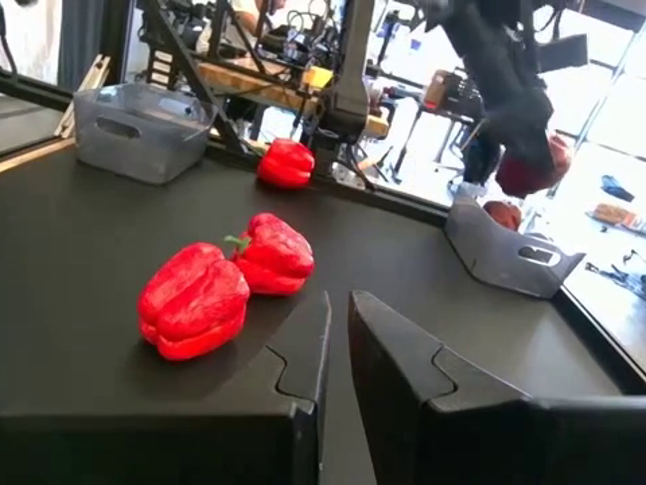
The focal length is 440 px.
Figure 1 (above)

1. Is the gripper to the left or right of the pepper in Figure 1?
right
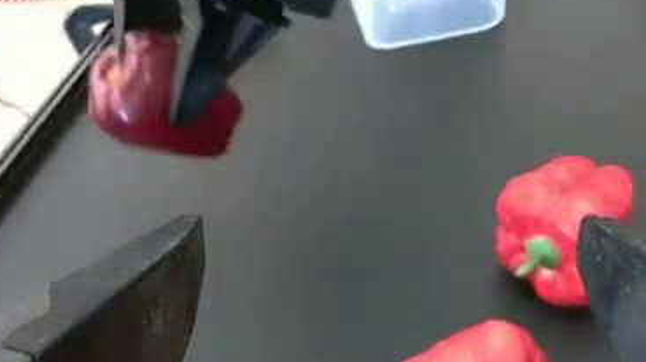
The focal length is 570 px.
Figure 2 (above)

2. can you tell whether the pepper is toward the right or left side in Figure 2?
right
